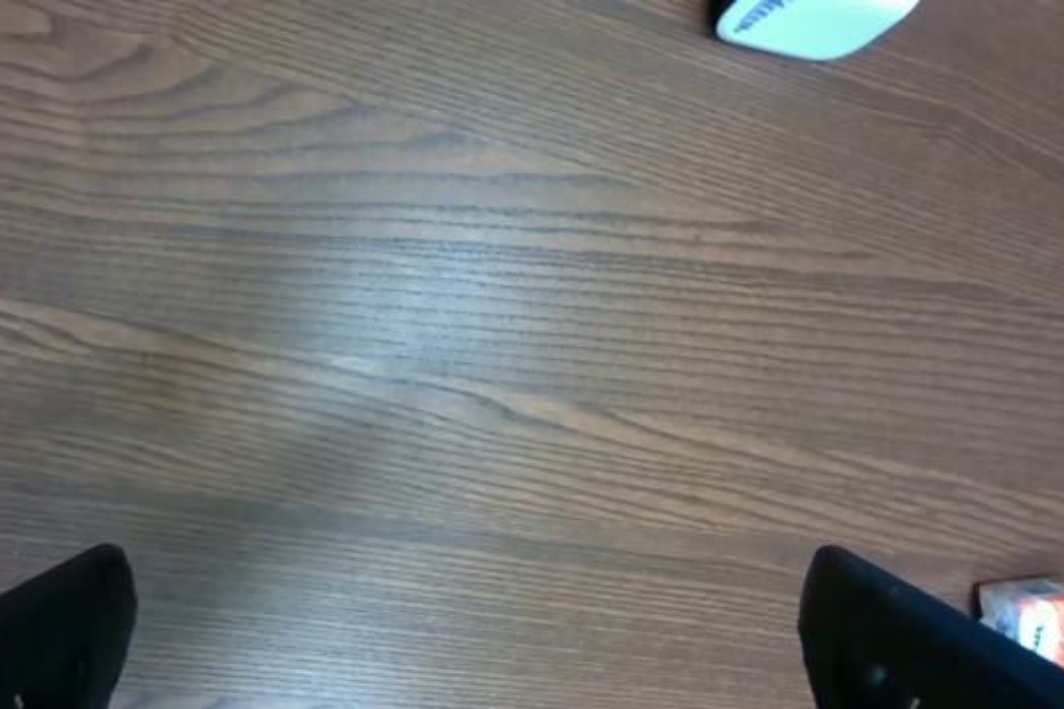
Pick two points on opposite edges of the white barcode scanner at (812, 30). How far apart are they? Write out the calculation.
Actual span: about 8.4 cm
Opposite edges: (718, 30), (885, 30)
Span in pixels = 885 - 718 = 167 px
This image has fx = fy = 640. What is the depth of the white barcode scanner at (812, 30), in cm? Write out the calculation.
Depth = focal length * actual span / span in pixels = 640 * 8.4 / 167 = 32.2 cm
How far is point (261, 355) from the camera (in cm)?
29.3
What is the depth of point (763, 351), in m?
0.361
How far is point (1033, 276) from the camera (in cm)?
41.1
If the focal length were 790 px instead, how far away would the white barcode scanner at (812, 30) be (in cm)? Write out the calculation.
Depth = focal length * actual span / span in pixels = 790 * 8.4 / 167 = 39.7 cm
